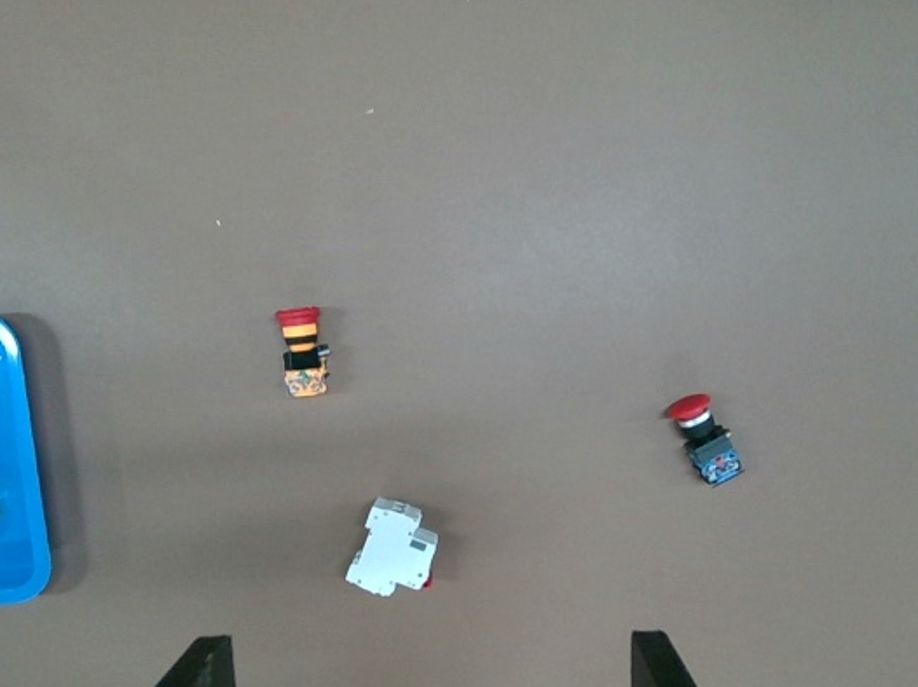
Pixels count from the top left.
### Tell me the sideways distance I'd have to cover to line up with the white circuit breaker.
2.2 inches left.

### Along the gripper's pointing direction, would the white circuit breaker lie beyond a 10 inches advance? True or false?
True.

